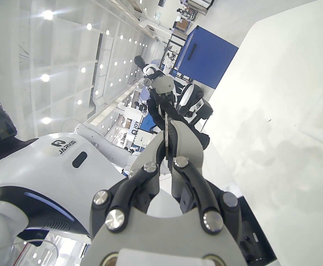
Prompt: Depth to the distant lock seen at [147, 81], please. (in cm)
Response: 33.7 centimeters

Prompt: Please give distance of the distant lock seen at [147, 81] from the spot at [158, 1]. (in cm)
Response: 764.9 centimeters

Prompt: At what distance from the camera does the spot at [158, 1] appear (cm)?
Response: 544.8 centimeters

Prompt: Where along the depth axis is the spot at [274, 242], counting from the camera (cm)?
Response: 26.4 centimeters

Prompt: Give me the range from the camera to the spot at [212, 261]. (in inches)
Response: 1.8 inches

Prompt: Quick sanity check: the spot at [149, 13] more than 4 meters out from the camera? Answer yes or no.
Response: Yes

